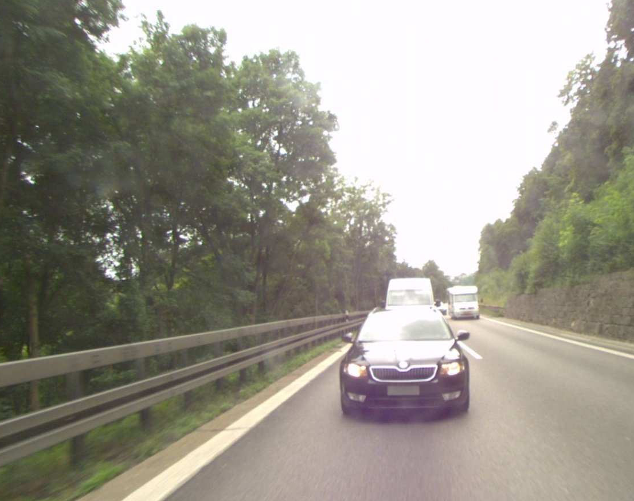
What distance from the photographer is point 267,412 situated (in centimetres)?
817

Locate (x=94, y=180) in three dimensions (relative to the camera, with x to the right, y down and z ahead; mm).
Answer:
(-5650, -1748, 15174)

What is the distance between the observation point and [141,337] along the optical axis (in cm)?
1540

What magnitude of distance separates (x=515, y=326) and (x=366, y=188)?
40408mm

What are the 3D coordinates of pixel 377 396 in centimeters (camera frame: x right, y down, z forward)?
(77, 180, 622)

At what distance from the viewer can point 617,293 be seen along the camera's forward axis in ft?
53.7

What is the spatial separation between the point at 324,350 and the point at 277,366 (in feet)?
13.0

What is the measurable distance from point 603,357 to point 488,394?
612cm

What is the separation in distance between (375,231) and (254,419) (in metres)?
55.9

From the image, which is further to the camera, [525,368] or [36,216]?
[36,216]

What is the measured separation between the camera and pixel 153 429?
7.15 metres

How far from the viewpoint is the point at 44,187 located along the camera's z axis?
1554 centimetres

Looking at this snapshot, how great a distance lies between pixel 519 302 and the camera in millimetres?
33300

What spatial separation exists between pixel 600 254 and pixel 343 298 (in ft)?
129

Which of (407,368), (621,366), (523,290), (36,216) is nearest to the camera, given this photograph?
(407,368)

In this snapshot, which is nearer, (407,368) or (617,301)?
(407,368)

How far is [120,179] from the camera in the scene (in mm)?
18759

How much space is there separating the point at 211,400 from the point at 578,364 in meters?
8.38

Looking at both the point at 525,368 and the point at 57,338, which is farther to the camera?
the point at 57,338

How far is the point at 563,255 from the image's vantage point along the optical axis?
941 inches

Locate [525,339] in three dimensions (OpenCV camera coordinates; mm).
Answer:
(8198, 3427, 19037)

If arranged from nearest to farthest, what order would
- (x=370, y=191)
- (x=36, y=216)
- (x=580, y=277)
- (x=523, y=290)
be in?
(x=36, y=216) < (x=580, y=277) < (x=523, y=290) < (x=370, y=191)

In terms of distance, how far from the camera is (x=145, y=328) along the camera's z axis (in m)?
15.6
